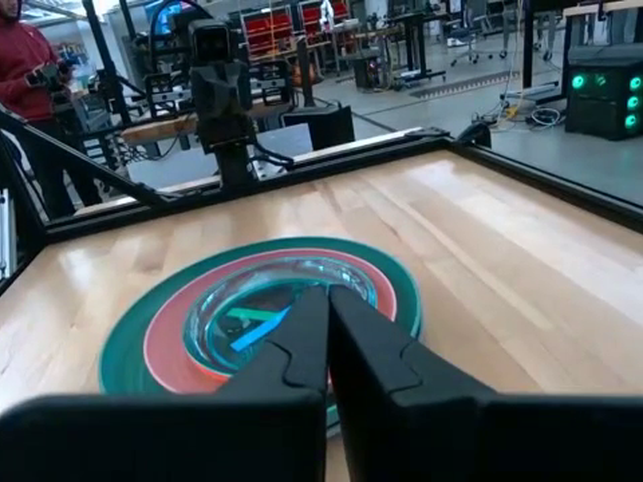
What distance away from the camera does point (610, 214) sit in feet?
1.522

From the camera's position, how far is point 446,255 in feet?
1.495

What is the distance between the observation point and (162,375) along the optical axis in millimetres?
295

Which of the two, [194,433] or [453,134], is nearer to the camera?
[194,433]

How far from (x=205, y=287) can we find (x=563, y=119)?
4369 millimetres

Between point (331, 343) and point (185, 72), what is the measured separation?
551 millimetres

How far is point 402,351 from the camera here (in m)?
0.073

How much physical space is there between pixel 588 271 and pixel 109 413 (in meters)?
0.437

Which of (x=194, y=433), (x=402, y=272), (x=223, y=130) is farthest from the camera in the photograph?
(x=223, y=130)

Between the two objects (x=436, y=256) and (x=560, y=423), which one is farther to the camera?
(x=436, y=256)

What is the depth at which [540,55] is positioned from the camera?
16.492 feet

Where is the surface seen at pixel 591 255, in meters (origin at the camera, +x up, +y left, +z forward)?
(-0.013, -0.243, 0.415)

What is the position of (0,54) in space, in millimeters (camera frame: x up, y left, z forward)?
(932, 1596, 2012)

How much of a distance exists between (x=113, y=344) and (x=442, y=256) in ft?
1.046

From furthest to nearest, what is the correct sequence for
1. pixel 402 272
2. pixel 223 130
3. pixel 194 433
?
pixel 223 130
pixel 402 272
pixel 194 433

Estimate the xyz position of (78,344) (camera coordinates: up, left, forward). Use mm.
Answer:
(-104, 243, 412)

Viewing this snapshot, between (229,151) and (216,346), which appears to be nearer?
(216,346)

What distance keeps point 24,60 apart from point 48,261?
205.5 cm

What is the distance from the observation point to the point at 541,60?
504.1cm

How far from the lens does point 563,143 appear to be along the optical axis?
355.6 cm

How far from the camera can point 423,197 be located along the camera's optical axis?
597 millimetres

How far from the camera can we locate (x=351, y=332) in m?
0.080
